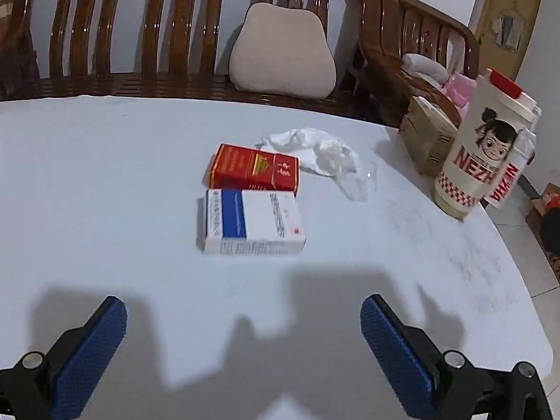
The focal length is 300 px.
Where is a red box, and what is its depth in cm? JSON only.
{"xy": [254, 174], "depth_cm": 29.5}
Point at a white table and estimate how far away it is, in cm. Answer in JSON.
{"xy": [53, 204], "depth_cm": 25.8}
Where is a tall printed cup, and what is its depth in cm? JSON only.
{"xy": [482, 146], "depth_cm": 24.9}
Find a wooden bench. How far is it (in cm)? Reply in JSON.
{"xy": [173, 26], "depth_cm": 101.9}
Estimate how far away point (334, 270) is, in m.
0.247
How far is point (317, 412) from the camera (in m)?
0.162
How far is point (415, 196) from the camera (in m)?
0.343
